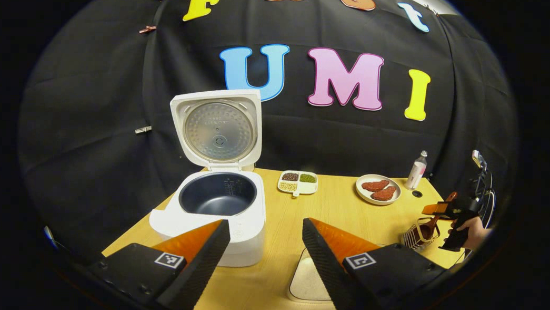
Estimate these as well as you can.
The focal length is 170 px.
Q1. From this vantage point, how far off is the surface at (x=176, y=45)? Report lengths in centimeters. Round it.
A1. 61 centimeters

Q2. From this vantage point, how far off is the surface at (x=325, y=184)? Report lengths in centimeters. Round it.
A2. 67 centimeters

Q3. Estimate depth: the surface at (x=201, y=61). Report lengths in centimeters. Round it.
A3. 66 centimeters

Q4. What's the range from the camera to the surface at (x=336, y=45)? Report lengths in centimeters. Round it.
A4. 54 centimeters

